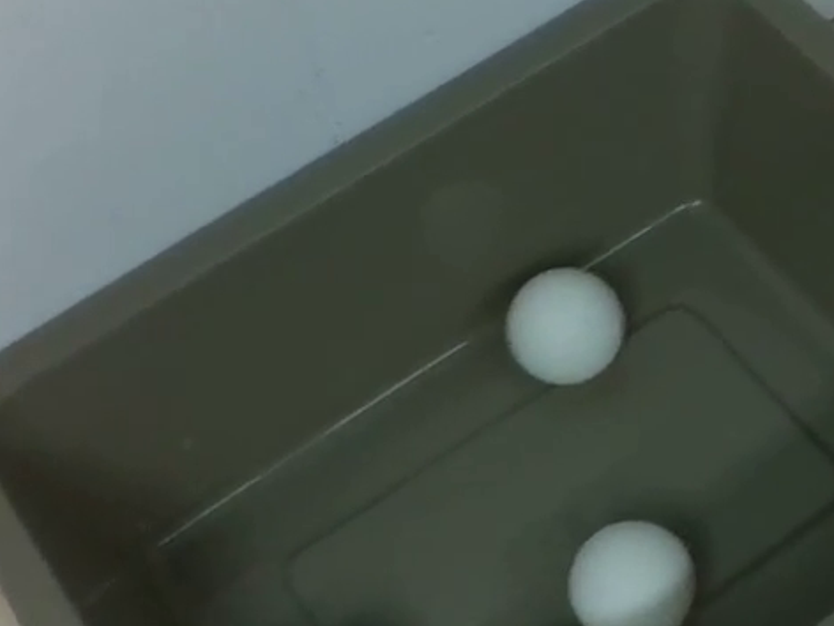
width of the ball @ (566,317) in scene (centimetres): 3.9
